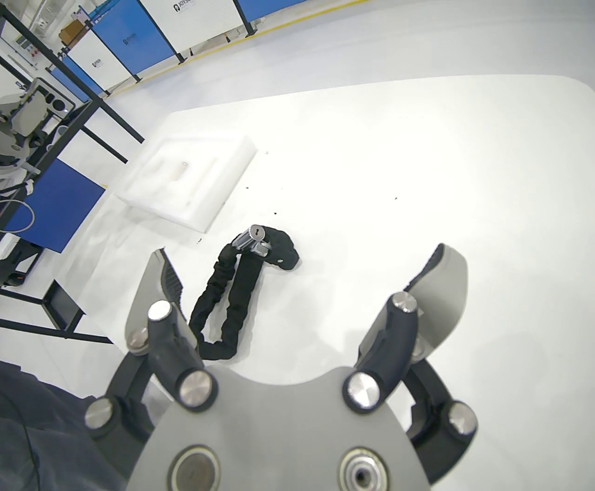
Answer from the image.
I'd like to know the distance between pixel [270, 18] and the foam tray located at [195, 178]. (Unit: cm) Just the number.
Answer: 356.1
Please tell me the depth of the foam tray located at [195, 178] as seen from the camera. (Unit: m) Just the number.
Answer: 0.428
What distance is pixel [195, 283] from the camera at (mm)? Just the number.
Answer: 353
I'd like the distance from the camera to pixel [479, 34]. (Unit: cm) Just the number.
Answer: 116.9
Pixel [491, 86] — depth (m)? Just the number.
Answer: 0.303
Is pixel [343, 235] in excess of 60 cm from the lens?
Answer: no
